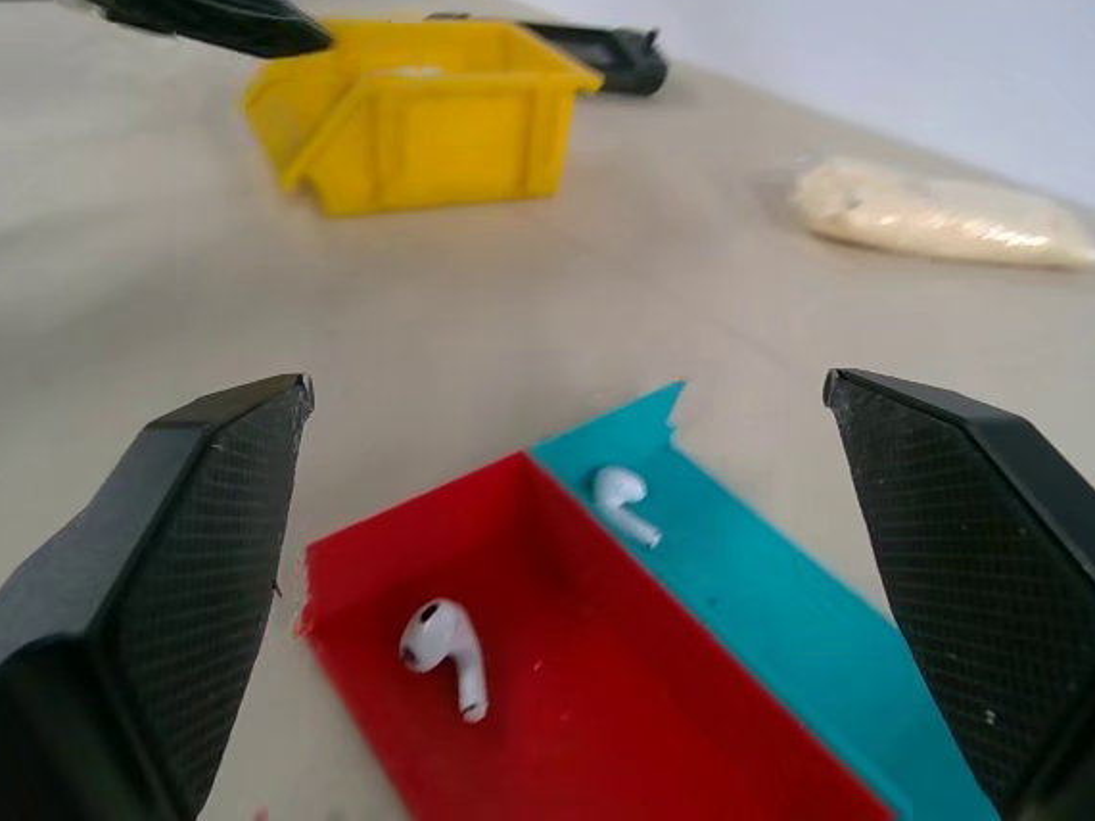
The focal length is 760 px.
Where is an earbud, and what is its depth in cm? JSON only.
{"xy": [440, 633], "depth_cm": 20.1}
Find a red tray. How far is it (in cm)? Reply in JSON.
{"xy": [624, 714], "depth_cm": 20.2}
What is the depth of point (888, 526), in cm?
8.6
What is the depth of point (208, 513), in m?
0.070
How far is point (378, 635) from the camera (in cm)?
21.2
